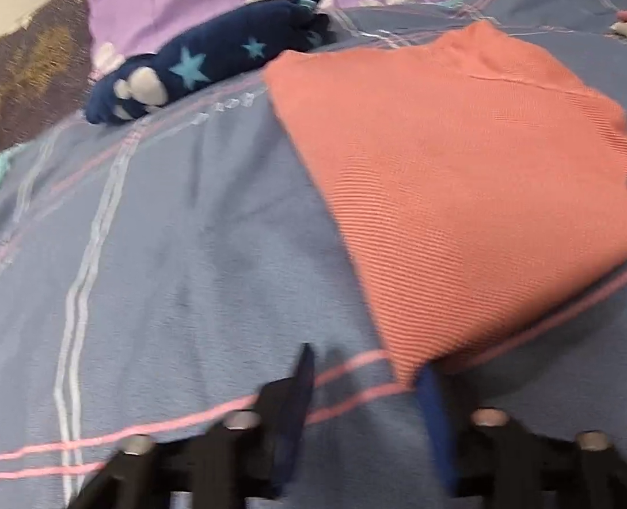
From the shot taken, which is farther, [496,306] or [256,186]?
[256,186]

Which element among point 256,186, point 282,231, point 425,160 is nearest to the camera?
point 425,160

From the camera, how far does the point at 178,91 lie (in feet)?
1.33

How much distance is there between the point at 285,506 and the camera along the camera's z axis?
0.322 feet

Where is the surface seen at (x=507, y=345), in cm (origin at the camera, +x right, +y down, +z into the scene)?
(7.1, 3.4, 11.4)

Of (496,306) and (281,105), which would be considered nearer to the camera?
(496,306)

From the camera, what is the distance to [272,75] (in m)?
0.26

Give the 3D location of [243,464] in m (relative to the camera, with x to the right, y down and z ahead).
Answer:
(-0.017, 0.046, 0.069)

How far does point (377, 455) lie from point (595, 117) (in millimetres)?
214

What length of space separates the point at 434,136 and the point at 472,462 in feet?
0.48

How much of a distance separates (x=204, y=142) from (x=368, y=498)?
0.28m

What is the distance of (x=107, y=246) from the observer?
224 mm

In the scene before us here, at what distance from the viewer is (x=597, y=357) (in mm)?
98

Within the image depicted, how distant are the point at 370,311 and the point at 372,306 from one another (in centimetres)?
1.8

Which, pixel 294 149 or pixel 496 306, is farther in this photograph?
pixel 294 149

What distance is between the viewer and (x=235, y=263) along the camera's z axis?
176 millimetres

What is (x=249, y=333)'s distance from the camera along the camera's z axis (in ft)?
0.48

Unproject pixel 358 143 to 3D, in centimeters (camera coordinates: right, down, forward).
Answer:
(2.1, -5.5, 16.9)

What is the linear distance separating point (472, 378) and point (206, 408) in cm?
10.2

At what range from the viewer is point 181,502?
0.10m

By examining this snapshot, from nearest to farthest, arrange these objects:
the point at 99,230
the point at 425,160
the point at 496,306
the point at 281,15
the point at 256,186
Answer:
the point at 496,306, the point at 425,160, the point at 256,186, the point at 99,230, the point at 281,15

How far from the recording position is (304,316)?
0.14 metres

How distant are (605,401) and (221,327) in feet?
0.52
